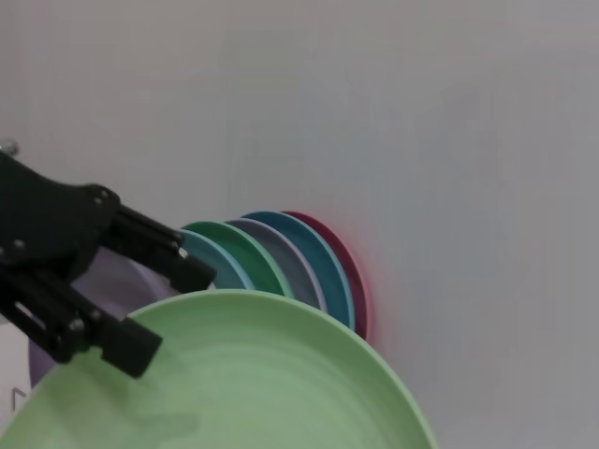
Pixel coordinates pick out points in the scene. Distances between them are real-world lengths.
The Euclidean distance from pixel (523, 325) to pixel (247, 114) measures 34.0 centimetres.
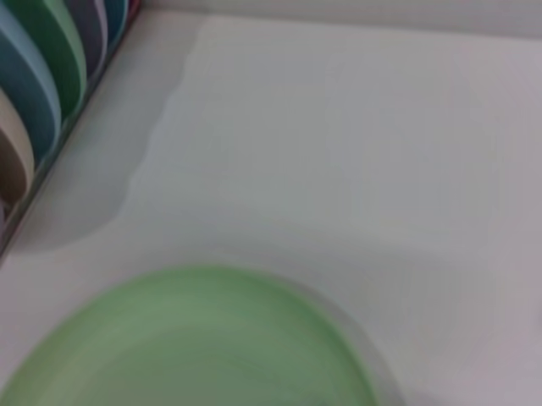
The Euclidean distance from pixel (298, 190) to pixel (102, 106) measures 23.2 centimetres.
